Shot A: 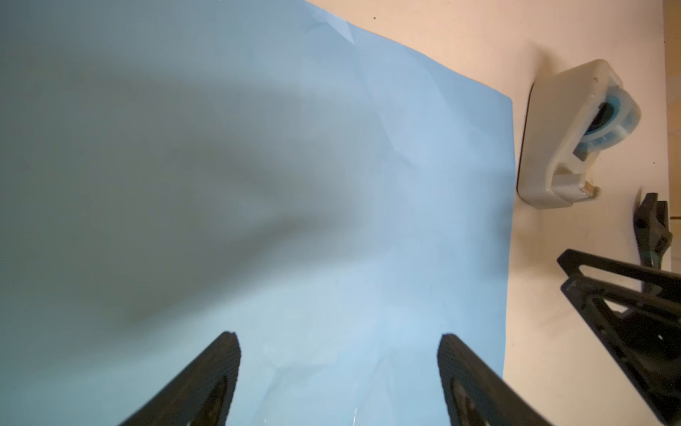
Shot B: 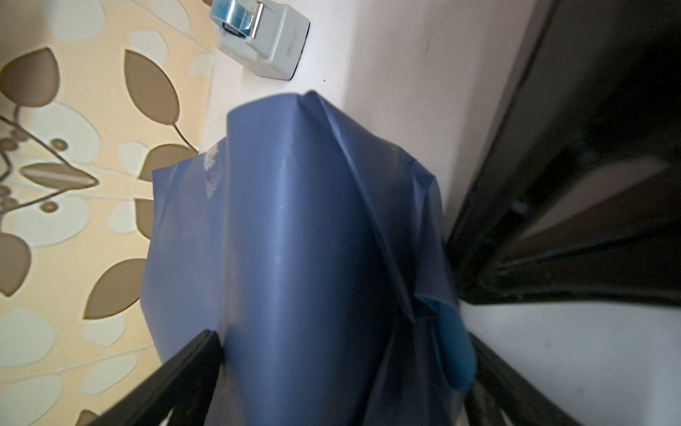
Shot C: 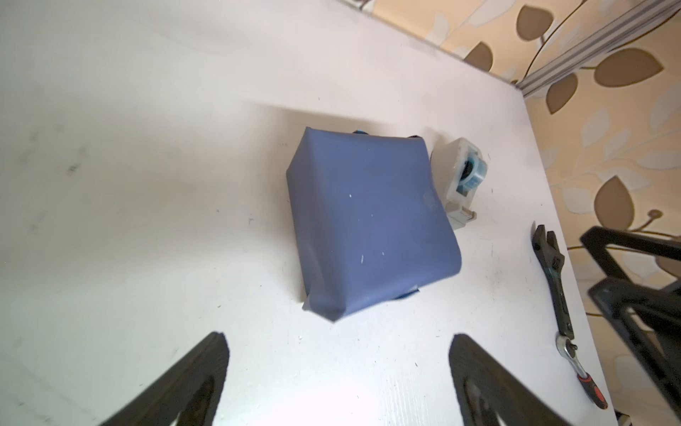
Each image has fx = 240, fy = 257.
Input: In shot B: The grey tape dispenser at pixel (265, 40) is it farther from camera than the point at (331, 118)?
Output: yes
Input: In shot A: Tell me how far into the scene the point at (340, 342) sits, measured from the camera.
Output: 6.0 inches
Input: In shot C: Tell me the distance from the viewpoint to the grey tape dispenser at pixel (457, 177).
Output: 12.8 inches
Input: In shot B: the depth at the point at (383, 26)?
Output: 6.2 inches
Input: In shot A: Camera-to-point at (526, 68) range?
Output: 9.3 inches
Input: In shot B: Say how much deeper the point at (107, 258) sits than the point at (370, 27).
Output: 9.7 inches
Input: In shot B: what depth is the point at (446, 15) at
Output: 5.0 inches
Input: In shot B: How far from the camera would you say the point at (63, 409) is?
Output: 16.1 inches
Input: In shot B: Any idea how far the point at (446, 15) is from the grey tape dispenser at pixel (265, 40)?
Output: 5.8 inches
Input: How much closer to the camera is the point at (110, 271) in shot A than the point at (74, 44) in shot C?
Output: 3.2 inches
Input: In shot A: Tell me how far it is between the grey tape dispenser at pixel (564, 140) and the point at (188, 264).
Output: 11.6 inches
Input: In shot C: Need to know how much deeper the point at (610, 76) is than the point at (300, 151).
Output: 12.5 inches
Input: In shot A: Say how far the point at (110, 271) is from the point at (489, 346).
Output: 10.8 inches
